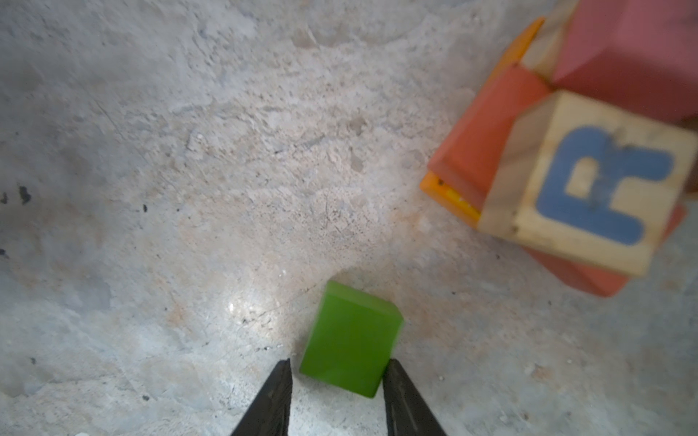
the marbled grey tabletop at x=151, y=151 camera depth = 9.6 centimetres
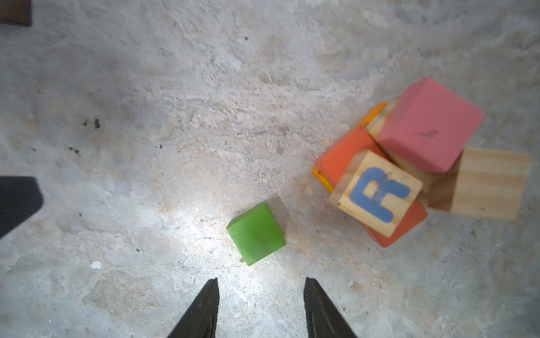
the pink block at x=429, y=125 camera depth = 8.6 centimetres
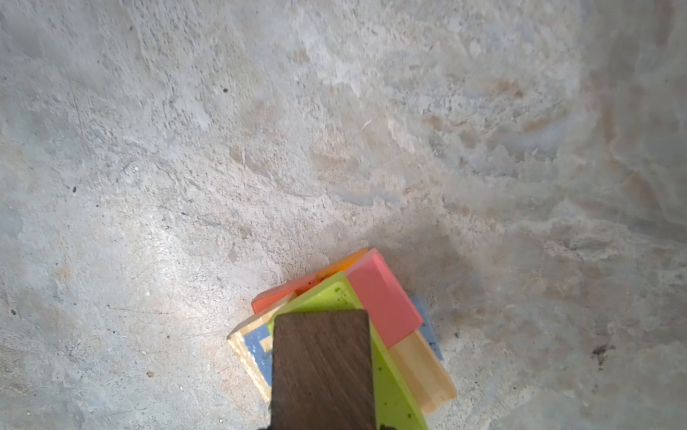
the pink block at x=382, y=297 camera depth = 11.7 centimetres
